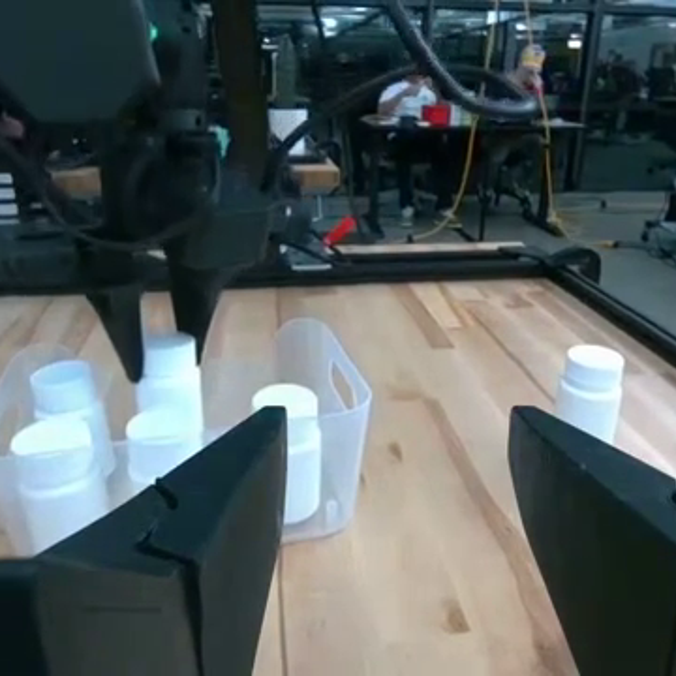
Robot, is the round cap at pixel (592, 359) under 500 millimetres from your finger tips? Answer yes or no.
Yes

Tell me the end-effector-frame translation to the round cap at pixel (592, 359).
Right: 146 millimetres; down: 97 millimetres; forward: 272 millimetres

